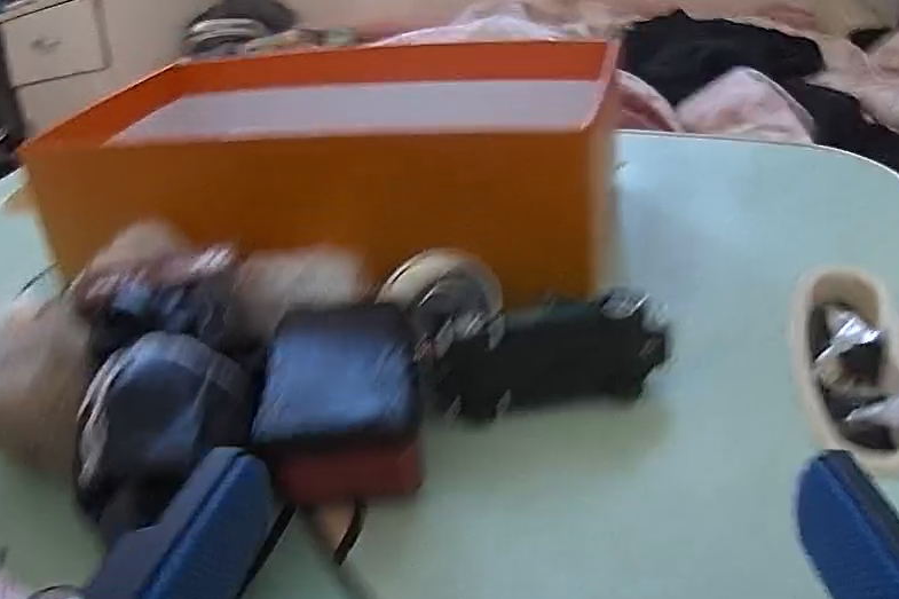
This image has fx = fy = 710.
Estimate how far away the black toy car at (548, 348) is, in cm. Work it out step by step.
True size ≈ 2.9 cm
Edge pixels: (542, 304), (557, 403)
Size in pixels = √((557 - 542)² + (403 - 304)²) = 100 px
Distance from the camera = focal length · true size / size in pixels = 710 · 2.9 / 100 = 20.6 cm
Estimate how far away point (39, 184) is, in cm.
24.1
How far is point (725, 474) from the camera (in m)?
0.178
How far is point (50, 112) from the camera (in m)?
1.359
